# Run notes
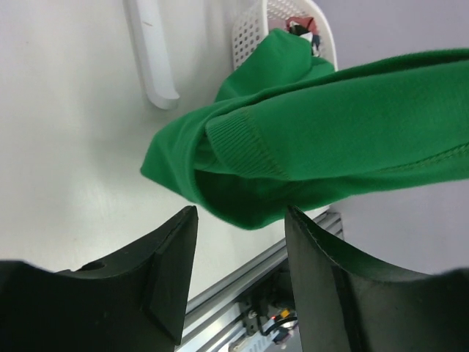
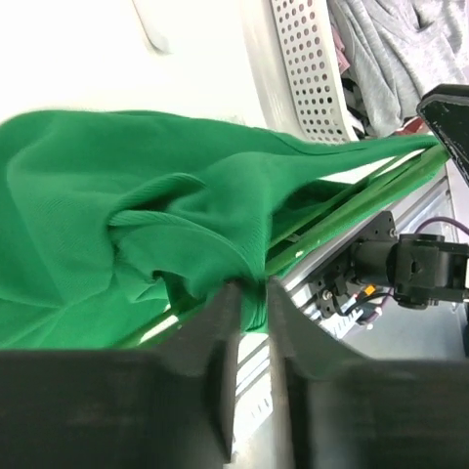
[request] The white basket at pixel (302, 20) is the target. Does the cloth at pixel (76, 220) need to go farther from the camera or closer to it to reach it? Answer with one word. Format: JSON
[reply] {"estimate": "farther"}
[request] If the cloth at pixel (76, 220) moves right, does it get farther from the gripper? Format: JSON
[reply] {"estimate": false}
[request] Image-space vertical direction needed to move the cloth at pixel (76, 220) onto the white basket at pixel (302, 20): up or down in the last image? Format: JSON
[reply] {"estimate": "up"}
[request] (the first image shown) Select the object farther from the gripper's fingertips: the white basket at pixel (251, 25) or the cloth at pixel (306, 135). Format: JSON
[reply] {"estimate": "white basket"}
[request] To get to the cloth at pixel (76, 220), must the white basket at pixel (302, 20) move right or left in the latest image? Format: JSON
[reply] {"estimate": "left"}
